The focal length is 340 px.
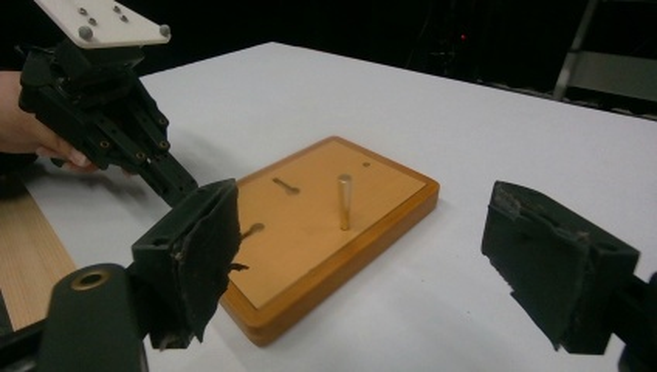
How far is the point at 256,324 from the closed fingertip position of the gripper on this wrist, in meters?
0.099

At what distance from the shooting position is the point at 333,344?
17.9 centimetres

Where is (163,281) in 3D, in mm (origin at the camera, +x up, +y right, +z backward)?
(-18, -31, -63)

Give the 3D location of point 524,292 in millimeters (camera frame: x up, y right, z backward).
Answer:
(-26, 48, -81)

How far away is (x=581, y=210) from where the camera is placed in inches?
10.17

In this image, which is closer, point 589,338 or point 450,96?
point 589,338

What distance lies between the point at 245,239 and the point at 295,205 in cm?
4.4

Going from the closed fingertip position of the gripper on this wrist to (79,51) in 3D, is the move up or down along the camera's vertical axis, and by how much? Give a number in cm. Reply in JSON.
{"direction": "up", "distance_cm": 8.5}

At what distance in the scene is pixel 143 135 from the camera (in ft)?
0.807

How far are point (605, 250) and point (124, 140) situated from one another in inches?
10.19

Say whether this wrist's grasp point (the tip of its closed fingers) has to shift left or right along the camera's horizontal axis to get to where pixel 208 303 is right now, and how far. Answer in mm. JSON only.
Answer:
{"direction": "left", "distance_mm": 35}

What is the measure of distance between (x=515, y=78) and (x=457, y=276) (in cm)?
190.4

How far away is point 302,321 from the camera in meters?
0.191

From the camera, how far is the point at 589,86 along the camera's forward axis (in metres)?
1.567

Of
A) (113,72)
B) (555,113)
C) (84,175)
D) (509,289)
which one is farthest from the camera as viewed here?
(555,113)

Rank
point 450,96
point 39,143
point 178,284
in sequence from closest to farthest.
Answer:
point 178,284 → point 39,143 → point 450,96

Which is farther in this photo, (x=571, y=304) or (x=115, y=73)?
(x=115, y=73)

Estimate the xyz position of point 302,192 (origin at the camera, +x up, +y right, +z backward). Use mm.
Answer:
(-6, -19, -258)

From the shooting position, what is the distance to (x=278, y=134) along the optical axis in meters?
0.379

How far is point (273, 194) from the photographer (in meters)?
0.260

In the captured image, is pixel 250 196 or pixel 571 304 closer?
pixel 571 304

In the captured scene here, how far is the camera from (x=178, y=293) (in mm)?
64

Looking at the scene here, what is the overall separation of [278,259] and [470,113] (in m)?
0.312

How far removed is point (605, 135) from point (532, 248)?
0.373 m

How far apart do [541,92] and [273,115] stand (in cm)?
177.8

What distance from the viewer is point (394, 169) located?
0.280 m

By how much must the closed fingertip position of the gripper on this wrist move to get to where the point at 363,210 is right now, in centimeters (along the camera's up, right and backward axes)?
(-1.1, 1.6, -12.6)
